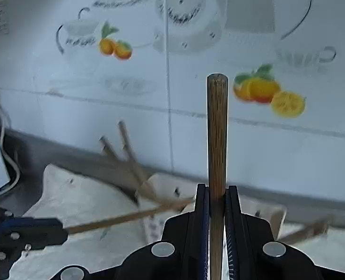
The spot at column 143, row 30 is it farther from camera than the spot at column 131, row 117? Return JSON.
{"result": false}

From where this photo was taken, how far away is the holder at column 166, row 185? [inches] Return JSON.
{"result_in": 16.9}

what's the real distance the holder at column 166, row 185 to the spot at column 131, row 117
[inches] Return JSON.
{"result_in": 5.2}

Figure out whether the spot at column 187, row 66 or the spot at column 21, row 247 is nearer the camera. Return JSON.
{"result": "spot at column 21, row 247"}

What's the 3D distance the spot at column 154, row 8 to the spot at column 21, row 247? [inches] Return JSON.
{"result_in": 13.4}

